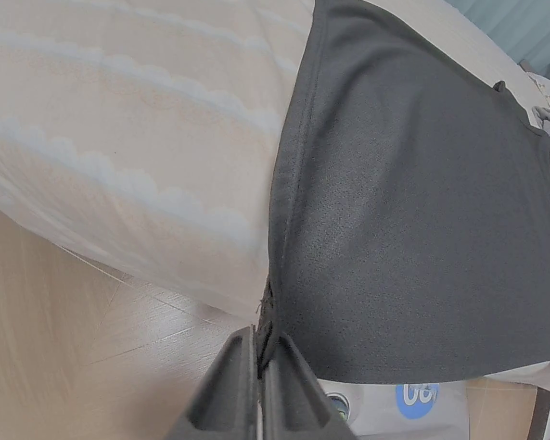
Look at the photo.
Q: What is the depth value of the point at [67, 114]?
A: 12.2 cm
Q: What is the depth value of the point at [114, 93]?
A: 13.3 cm
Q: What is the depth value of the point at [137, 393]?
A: 40.5 cm
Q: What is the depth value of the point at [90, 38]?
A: 14.0 cm
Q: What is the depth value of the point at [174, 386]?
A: 43.6 cm
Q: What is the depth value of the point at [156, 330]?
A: 46.1 cm
